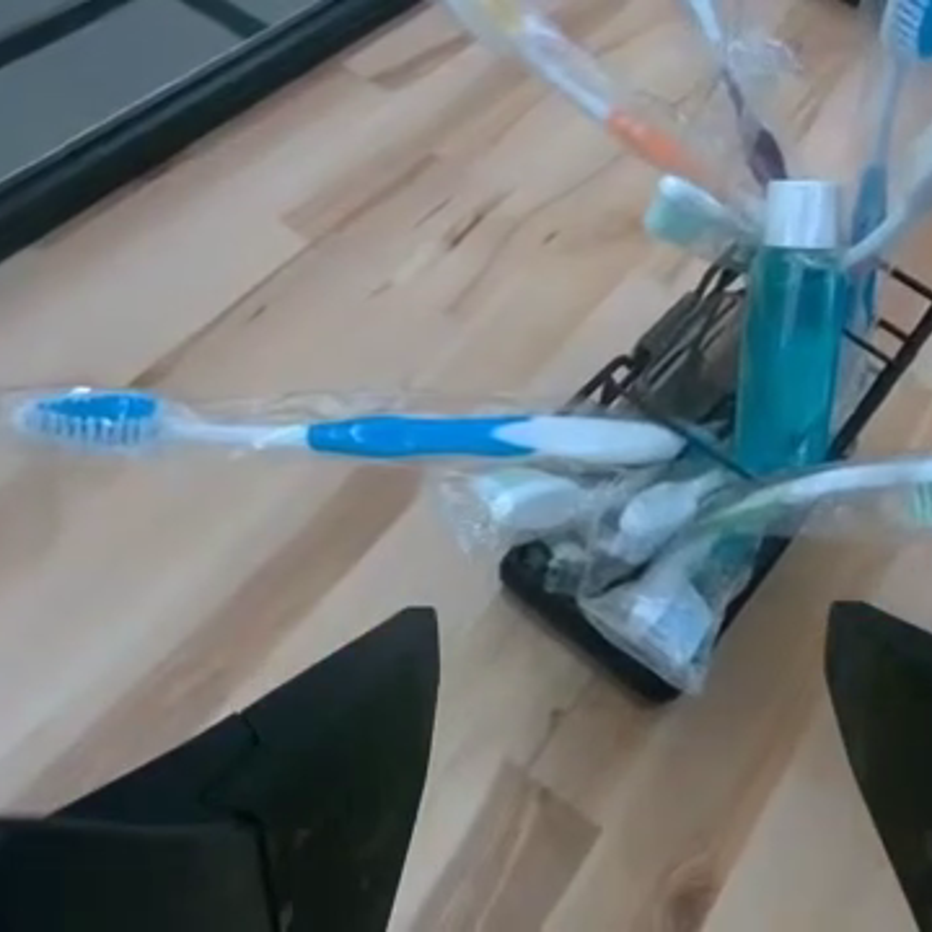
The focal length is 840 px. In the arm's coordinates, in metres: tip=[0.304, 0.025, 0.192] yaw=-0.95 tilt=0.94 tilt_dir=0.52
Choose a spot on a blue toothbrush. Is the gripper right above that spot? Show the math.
Blue toothbrush: at (71, 418)
Where the gripper would land: (516, 870)
Error right in the image ≈ -0.114 m
Error up in the image ≈ 0.069 m
Image right, in the arm's axes = (cos(yaw), sin(yaw)) = (cos(-0.95), sin(-0.95)) = (0.582, -0.813)
Image up, in the arm's axes = (-sin(yaw), cos(yaw)) = (0.813, 0.582)
Move = error right × image right + error up × image up = -0.114 × (0.582, -0.813) + 0.069 × (0.813, 0.582) = (-0.010, 0.133) m
Target = tip + move = (0.304, 0.025) + (-0.010, 0.133) = (0.294, 0.158) m
Distance to move = √((-0.010)² + 0.133²) = 0.133 m
Lined up (within 0.02 m)? 0.133 ≥ 0.02, so no
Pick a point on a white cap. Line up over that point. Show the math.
White cap: at (801, 210)
Where the gripper would land: (516, 870)
Error right in the image ≈ 0.070 m
Error up in the image ≈ 0.167 m
Image right, in the arm's axes = (cos(yaw), sin(yaw)) = (cos(-0.95), sin(-0.95)) = (0.582, -0.813)
Image up, in the arm's axes = (-sin(yaw), cos(yaw)) = (0.813, 0.582)
Move = error right × image right + error up × image up = 0.070 × (0.582, -0.813) + 0.167 × (0.813, 0.582) = (0.177, 0.040) m
Target = tip + move = (0.304, 0.025) + (0.177, 0.040) = (0.481, 0.065) m
Distance to move = √(0.177² + 0.040²) = 0.181 m
Lined up before moving (within 0.02 m)? 0.181 ≥ 0.02, so no
